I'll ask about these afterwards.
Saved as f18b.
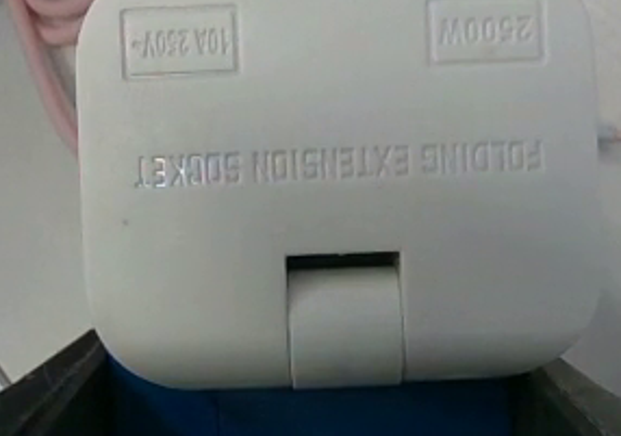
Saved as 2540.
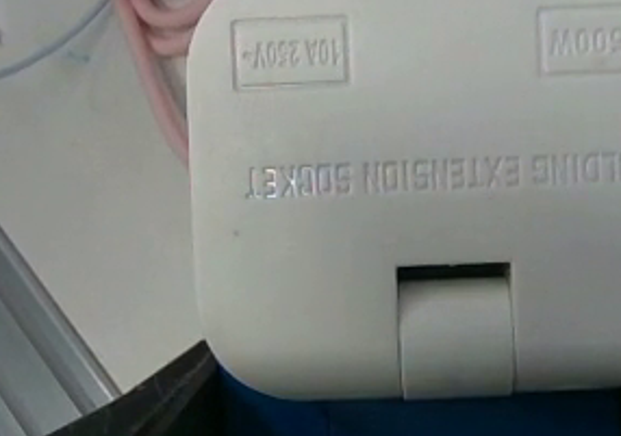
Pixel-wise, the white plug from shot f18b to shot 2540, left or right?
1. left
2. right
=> 2. right
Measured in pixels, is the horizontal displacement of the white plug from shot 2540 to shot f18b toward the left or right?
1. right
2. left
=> 2. left
